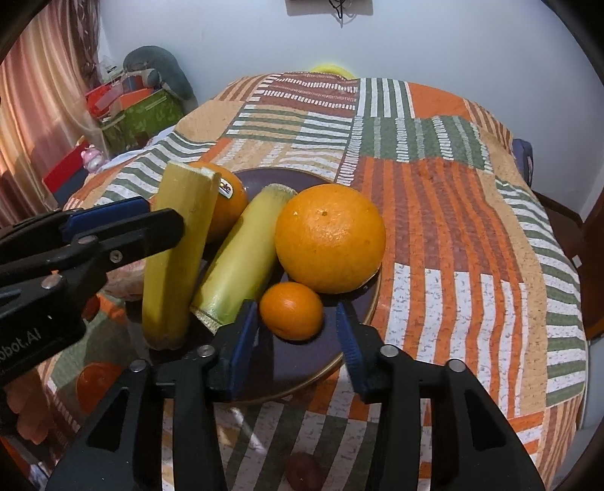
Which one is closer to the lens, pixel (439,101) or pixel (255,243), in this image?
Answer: Pixel (255,243).
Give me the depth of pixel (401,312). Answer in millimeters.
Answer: ~133mm.
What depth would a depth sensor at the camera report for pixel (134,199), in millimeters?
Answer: ~110mm.
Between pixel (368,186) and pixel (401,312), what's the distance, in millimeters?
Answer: ~146mm.
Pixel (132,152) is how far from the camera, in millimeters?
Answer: ~557mm.
